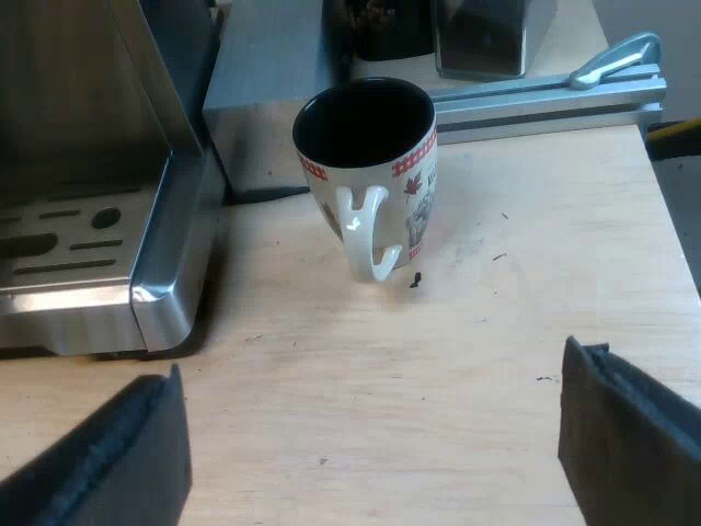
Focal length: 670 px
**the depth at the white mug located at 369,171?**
362 mm.

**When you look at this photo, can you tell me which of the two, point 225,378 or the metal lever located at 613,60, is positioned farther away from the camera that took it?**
The metal lever located at 613,60.

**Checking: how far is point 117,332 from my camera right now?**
402 mm.

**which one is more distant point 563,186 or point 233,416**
Point 563,186.

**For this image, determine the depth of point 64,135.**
457 mm.

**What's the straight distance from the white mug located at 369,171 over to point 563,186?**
176 mm.

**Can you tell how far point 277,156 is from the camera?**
483 mm.

